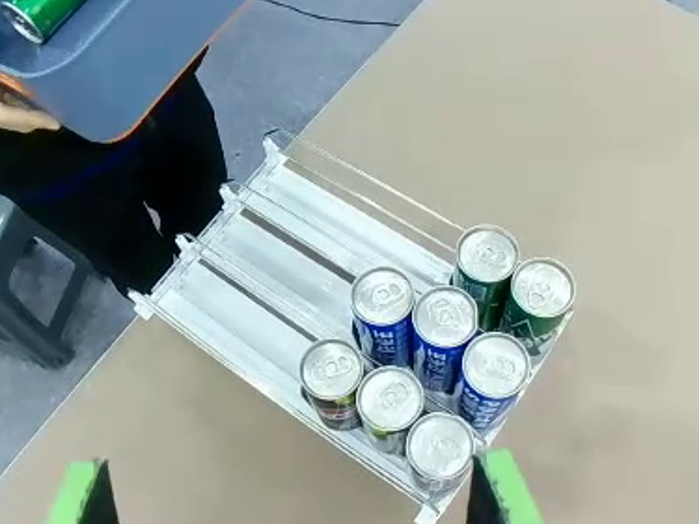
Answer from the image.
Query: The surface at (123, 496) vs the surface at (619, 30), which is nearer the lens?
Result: the surface at (123, 496)
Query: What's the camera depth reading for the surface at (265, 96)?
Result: 2017 millimetres
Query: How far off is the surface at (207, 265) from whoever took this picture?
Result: 712 millimetres
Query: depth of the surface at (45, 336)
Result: 1540 millimetres
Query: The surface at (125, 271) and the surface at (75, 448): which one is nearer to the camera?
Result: the surface at (75, 448)
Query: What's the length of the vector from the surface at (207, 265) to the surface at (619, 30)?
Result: 613 millimetres
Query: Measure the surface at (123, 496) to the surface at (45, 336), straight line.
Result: 1072 millimetres
